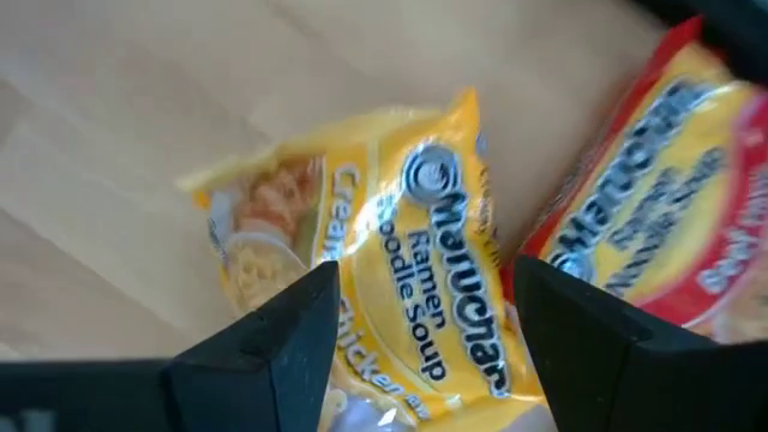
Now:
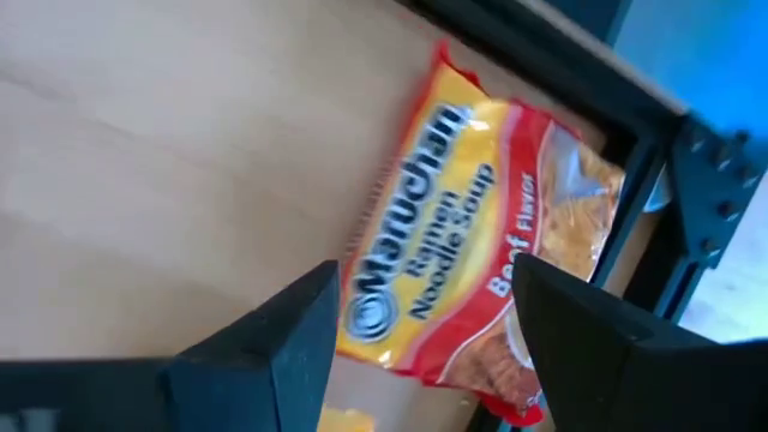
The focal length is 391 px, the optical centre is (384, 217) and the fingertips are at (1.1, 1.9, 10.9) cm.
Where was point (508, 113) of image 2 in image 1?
[750, 98]
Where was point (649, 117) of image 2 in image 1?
out of view
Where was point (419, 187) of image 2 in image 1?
[641, 157]
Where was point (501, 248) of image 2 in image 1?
[719, 239]
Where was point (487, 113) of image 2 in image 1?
[728, 94]
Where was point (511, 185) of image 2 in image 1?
[743, 174]
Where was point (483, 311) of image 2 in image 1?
[688, 304]
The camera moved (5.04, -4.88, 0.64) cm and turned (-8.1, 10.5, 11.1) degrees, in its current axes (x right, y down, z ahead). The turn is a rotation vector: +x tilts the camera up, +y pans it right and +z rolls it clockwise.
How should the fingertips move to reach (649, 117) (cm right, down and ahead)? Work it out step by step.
Same point in image 1: out of view, so can't triangulate
Depth by eye ≈ 16.6 cm
Right of the camera ≈ 11.4 cm
Down from the camera ≈ -4.3 cm
From the fingertips = (right, down, depth) - fingertips = (11.4, -4.3, 16.6) - (1.1, 1.9, 10.9) = (10.3, -6.2, 5.7) cm
Between the fingers? no
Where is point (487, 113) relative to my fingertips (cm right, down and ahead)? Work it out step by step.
Same point in image 1: (728, 94)
Lens distortion: small
Without the rotation = (728, 94) rotated by (8.1, -10.5, -11.1) degrees = (603, -4)
Disparity in y = -4 - 113 = -117 px
Pixels from centre = -4 - 217 = -221 px
Depth = (focal length · move down - pixels from centre · move ahead) / disparity = (391 · (-4.88) - (-221) · 0.64) / (-117) = (-1908.08 - (-141.44)) / (-117) = -1766.64 / (-117) = 15.1 cm
Right of the camera = (x - centre x) · depth / focal length = (487 - 384) · 15.1 / 391 = 4.0 cm
Down from the camera = (y - centre y) · depth / focal length = (113 - 217) · 15.1 / 391 = -4.0 cm
From the fingertips = (right, down, depth) - fingertips = (4.0, -4.0, 15.1) - (1.1, 1.9, 10.9) = (2.9, -5.9, 4.2) cm
Between the fingers? no
